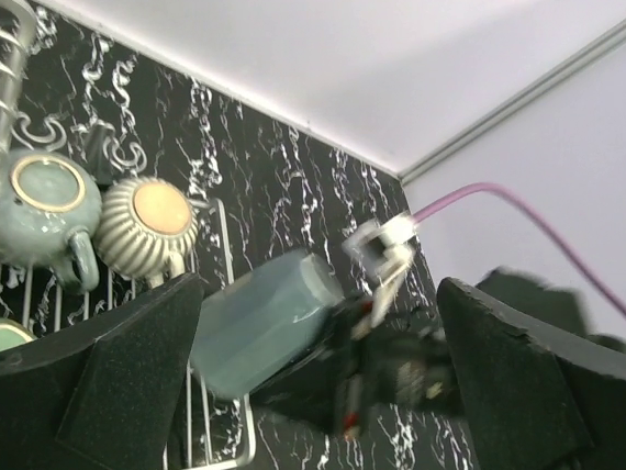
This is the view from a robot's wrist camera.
- Tell me the distance from the viewpoint to the point at <45, 237>.
- 35.0 centimetres
- Tell me the distance from the viewpoint to the point at <165, 393>.
- 11.8 centimetres
- Tell me the distance from the viewpoint to the point at <301, 290>.
- 31.7 centimetres
- Tell me the distance from the viewpoint to the point at <291, 177>.
- 81.4 centimetres
- Tell me the distance from the viewpoint to the point at <292, 99>.
- 87.8 centimetres
- Tell me the distance from the viewpoint to the point at <597, 134>.
- 84.7 centimetres
- What distance separates the point at <387, 191> from the camera?
- 105.9 centimetres
